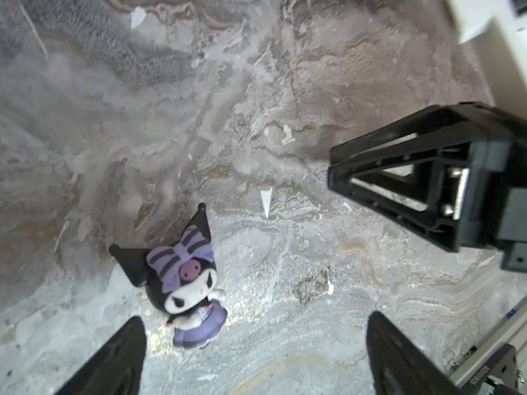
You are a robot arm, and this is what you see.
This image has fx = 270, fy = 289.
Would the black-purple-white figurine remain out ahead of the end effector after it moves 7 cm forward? no
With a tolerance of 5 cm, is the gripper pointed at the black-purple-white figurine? yes
